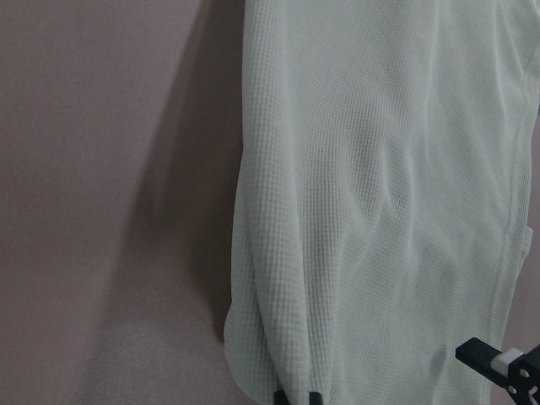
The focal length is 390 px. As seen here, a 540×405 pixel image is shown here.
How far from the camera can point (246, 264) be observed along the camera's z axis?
0.162m

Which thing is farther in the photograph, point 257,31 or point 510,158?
point 510,158

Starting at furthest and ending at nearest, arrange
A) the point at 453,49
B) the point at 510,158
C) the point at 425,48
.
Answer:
1. the point at 510,158
2. the point at 453,49
3. the point at 425,48

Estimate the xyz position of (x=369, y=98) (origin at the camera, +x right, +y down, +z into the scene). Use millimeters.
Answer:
(65, -70, 256)

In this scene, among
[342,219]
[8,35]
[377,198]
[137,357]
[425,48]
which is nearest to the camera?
[8,35]

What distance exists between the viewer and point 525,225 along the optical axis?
0.361m

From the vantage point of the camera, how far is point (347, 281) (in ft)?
0.796

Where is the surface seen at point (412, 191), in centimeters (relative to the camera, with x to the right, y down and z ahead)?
(9.9, -1.0, 27.5)

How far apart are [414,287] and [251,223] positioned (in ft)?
0.565

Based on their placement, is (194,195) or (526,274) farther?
(526,274)

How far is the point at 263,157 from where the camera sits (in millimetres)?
167

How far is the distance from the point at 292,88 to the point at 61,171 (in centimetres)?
13.0

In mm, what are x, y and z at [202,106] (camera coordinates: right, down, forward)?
(-35, -50, 201)

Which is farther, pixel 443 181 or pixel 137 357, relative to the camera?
pixel 443 181

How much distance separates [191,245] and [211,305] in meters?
0.033

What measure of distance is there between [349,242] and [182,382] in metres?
0.118

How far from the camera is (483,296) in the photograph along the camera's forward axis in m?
0.329

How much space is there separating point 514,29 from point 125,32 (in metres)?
0.351

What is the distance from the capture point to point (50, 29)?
16.5cm

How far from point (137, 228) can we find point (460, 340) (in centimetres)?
26.7

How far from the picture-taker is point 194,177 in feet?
0.651

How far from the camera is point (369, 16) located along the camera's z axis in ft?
0.863

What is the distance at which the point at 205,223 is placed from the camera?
20.1 cm
